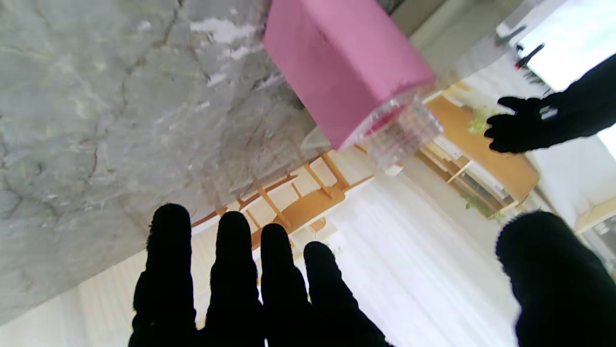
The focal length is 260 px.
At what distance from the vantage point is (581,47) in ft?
2.776

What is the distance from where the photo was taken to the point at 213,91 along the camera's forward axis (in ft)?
0.727

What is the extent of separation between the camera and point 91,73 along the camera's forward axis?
0.148 meters

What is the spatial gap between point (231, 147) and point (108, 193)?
0.139 m

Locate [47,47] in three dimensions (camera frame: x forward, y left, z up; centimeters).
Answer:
(12.5, 12.3, 6.2)

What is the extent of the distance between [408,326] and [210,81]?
492 millimetres

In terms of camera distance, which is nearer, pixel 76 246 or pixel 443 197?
pixel 76 246

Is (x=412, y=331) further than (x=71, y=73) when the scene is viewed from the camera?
Yes

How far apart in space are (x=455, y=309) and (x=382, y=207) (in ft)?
0.740

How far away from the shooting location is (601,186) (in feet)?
2.353

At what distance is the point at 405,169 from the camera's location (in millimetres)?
637

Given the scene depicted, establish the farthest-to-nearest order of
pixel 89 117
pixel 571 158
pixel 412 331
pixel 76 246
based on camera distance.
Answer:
pixel 571 158 → pixel 412 331 → pixel 76 246 → pixel 89 117

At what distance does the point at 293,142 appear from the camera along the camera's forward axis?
1.480 ft

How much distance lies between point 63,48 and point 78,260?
36.1cm

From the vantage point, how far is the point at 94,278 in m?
0.473

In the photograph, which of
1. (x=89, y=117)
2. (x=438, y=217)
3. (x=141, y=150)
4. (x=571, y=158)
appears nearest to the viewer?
(x=89, y=117)

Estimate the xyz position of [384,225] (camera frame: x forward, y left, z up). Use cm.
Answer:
(55.4, -17.5, -10.6)

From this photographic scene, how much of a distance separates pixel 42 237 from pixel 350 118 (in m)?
0.332

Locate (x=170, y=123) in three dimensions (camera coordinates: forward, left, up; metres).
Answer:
(0.226, 0.113, 0.045)

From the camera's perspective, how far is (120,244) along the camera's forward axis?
0.414 m

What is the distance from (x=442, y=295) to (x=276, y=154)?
39.8cm

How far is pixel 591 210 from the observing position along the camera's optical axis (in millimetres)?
670

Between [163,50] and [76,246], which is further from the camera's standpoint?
[76,246]
